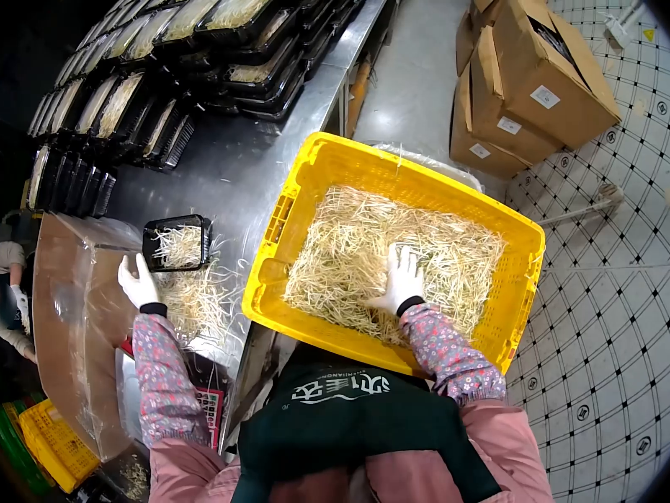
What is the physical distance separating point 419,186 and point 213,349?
601mm

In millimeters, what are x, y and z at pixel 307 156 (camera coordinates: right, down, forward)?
(-54, -188, 485)

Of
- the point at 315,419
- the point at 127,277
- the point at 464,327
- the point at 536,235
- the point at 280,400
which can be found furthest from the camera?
the point at 464,327

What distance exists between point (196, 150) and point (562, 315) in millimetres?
1397

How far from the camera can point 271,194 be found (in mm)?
557

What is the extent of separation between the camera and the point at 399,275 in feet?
1.78

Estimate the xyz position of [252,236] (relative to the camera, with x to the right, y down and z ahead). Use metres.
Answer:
(-0.183, -0.033, 0.554)

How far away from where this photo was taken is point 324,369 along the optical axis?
457 mm

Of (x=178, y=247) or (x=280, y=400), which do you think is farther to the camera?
(x=178, y=247)

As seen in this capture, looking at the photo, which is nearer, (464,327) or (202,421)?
(202,421)

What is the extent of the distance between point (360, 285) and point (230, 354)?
1.161ft

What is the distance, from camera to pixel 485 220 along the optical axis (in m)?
0.54

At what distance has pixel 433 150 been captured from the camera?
138.8cm

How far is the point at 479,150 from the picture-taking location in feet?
3.82

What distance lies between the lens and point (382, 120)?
1.41 meters

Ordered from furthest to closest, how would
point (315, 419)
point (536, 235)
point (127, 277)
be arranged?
1. point (536, 235)
2. point (127, 277)
3. point (315, 419)

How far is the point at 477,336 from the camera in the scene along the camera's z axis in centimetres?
58.3

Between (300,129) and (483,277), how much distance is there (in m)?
0.60

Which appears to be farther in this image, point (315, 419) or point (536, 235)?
point (536, 235)

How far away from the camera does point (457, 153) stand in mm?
1322

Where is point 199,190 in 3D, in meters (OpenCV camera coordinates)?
(-0.337, -0.152, 0.567)

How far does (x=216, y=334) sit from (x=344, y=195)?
50.1 cm

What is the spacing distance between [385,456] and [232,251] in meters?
0.50
